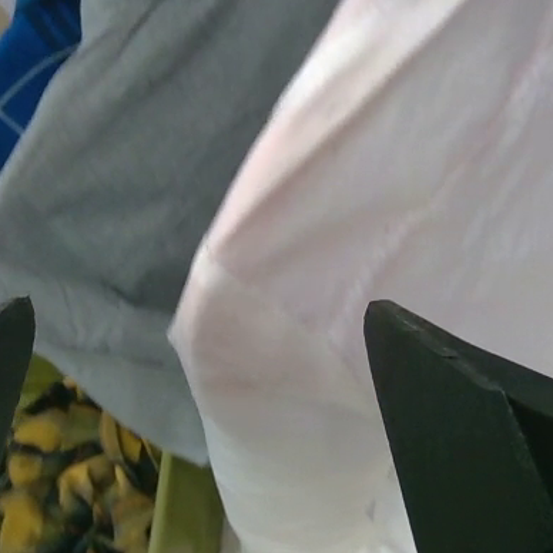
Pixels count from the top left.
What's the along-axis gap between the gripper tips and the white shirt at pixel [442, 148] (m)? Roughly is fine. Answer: About 0.09 m
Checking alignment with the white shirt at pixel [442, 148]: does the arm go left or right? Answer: Right
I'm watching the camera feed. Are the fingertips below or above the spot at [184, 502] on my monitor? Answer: Above
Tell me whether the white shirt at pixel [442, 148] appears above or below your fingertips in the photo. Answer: Above
